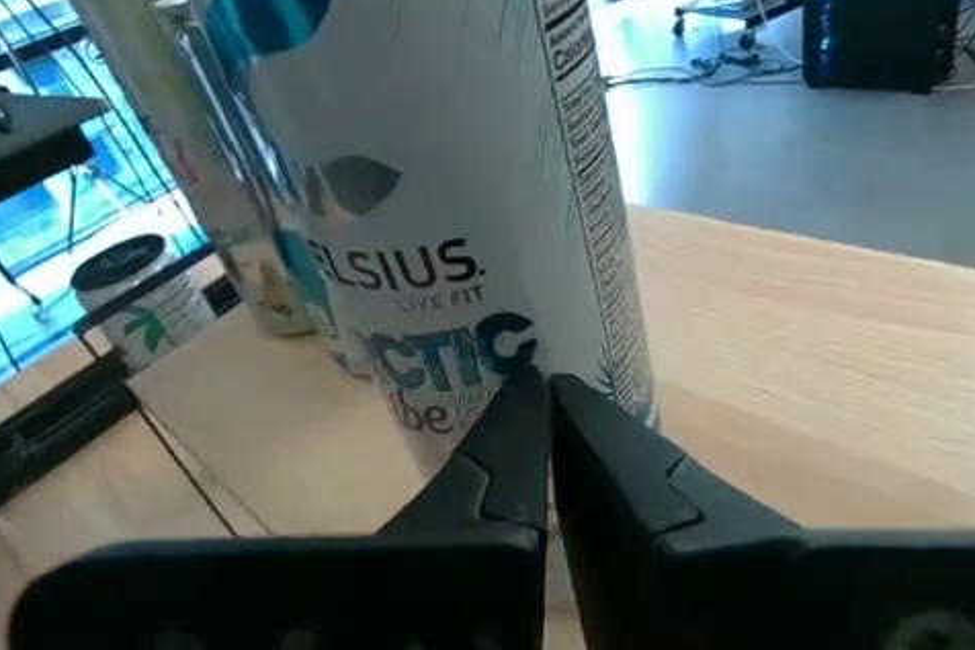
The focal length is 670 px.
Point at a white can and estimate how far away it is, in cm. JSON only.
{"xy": [396, 21], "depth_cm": 7.9}
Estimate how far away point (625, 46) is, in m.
3.603
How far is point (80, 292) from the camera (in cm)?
35.6
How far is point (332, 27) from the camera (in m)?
0.079
